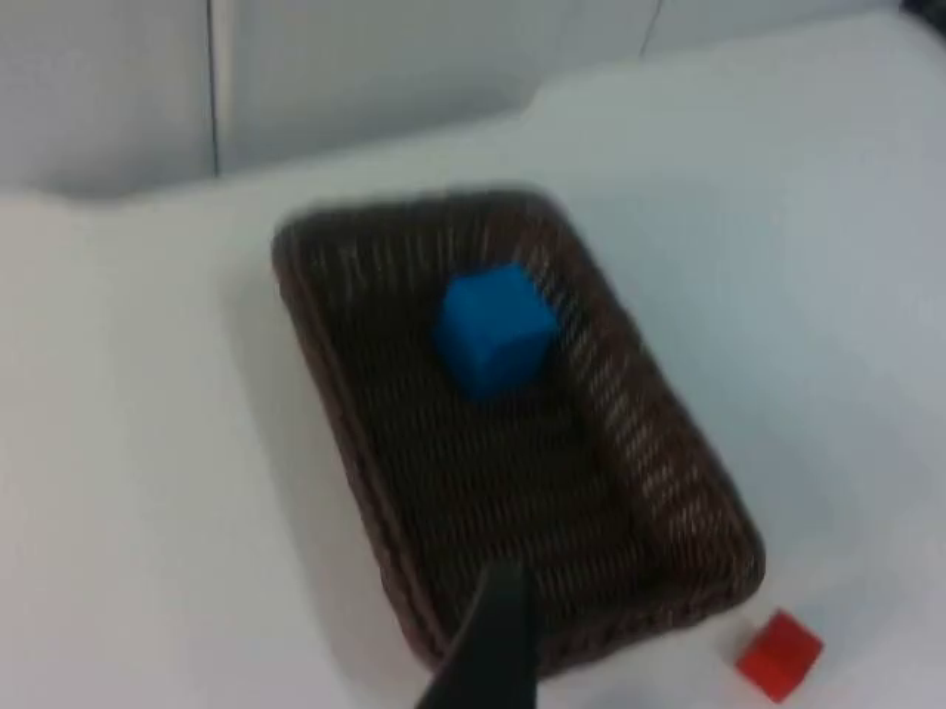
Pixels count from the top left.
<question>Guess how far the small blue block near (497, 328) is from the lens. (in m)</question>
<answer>0.511 m</answer>
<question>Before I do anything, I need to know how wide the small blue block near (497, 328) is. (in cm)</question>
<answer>7.0 cm</answer>
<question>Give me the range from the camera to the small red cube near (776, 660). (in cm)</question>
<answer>46.2 cm</answer>
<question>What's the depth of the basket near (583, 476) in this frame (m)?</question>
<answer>0.528 m</answer>
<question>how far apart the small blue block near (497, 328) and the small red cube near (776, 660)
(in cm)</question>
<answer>22.6 cm</answer>
